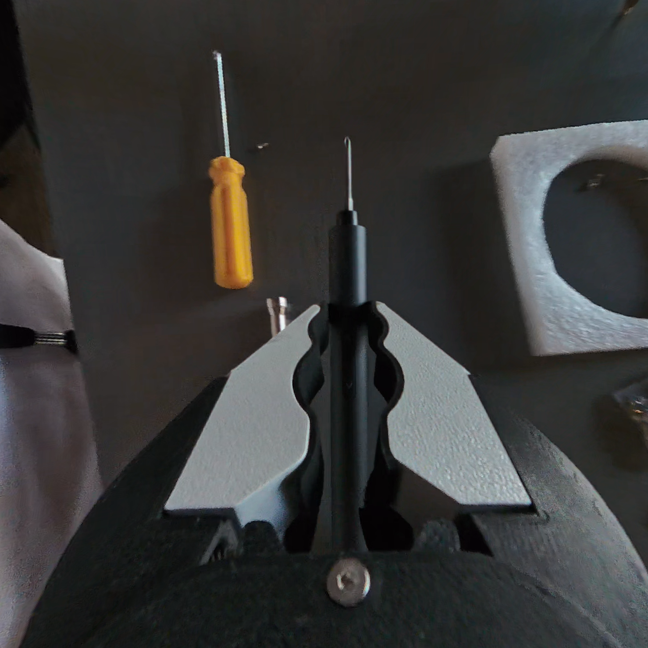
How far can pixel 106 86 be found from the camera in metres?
0.226

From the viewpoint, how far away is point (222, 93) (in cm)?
20.8

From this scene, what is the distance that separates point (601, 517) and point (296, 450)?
5.8 centimetres

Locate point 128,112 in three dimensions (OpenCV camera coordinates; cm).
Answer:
(-11.2, -12.2, 22.1)

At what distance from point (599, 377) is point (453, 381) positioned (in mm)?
126

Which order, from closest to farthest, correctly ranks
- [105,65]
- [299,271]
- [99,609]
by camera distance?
[99,609], [299,271], [105,65]

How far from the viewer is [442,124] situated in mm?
201

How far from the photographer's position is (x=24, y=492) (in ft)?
0.589

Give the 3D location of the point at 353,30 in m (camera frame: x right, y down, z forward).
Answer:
(0.019, -0.178, 0.221)

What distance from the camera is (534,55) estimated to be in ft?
0.676

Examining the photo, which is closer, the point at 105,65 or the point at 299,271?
the point at 299,271

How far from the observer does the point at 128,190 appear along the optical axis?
0.210 m

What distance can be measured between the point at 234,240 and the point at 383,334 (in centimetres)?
10.3

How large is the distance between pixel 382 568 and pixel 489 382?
0.139 metres

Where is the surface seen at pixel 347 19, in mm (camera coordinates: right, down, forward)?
(16, -186, 223)

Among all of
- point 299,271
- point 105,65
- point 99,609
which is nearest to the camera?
point 99,609

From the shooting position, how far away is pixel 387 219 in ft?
0.630

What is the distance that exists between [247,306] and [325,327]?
6.8cm

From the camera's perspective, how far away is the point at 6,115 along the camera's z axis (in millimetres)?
1369

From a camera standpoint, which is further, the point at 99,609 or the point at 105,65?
the point at 105,65

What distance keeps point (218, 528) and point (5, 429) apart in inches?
7.11

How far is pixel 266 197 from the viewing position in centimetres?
20.1
